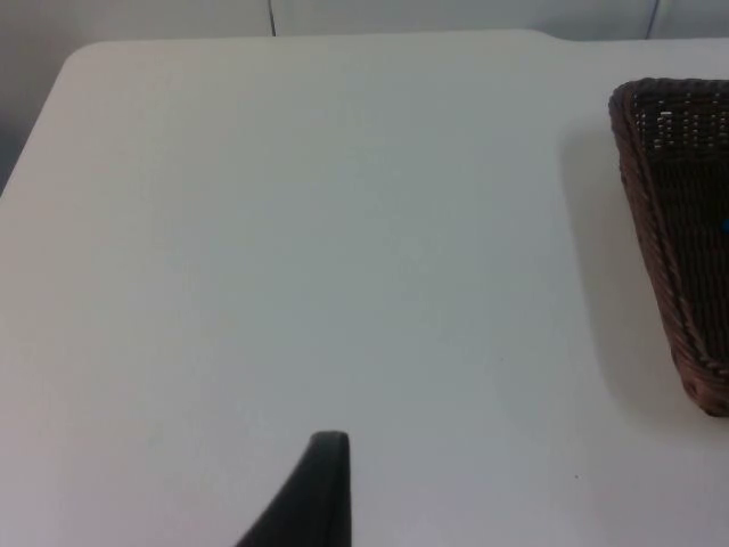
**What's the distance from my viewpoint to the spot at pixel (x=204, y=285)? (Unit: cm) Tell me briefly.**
Around 52.1 cm.

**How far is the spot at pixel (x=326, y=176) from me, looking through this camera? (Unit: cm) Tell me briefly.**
Estimated at 59.8 cm.

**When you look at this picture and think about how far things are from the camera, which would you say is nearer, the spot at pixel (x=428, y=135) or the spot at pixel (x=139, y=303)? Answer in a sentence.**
The spot at pixel (x=139, y=303) is closest.

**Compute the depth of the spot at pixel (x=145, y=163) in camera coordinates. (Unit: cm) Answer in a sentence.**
The spot at pixel (x=145, y=163) sits about 61.2 cm away.

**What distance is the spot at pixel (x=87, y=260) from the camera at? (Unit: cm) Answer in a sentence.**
The depth is 53.9 cm.

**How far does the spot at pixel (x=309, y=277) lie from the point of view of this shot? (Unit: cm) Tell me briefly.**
52.4 cm, roughly.

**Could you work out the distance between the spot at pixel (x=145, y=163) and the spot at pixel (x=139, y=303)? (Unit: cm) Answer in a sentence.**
My estimate is 16.0 cm.

